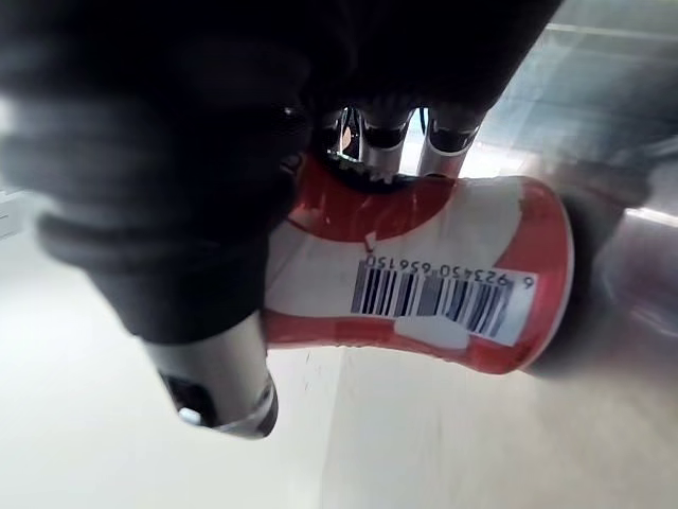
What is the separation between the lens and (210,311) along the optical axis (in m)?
0.07

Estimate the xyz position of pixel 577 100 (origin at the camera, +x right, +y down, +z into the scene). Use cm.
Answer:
(11.7, -7.9, 15.1)

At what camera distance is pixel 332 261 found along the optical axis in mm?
115

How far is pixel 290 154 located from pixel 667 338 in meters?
0.13

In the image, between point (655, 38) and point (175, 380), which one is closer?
point (175, 380)

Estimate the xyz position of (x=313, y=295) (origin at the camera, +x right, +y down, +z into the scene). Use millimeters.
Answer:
(-6, 10, 116)

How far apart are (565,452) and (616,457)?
0.97 inches

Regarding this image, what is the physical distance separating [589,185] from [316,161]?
4.82 inches

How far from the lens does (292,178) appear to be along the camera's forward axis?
0.07 m

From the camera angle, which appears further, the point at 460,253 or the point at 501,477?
the point at 501,477

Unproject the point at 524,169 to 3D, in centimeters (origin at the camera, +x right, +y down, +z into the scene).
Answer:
(11.2, -5.6, 18.4)

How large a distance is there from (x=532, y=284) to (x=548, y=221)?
0.02m

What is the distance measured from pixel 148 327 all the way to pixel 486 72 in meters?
0.09

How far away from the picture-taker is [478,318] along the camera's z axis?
12.1 cm

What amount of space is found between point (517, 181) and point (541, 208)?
15 mm

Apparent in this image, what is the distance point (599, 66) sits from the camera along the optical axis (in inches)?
5.49

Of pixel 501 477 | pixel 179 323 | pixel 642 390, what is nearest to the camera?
pixel 179 323

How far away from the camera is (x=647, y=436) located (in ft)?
0.35

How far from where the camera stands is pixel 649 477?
0.10 metres

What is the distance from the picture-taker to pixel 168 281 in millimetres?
64

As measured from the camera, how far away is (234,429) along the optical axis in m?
0.09

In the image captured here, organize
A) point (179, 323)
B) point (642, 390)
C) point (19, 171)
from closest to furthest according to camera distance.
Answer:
point (19, 171) → point (179, 323) → point (642, 390)
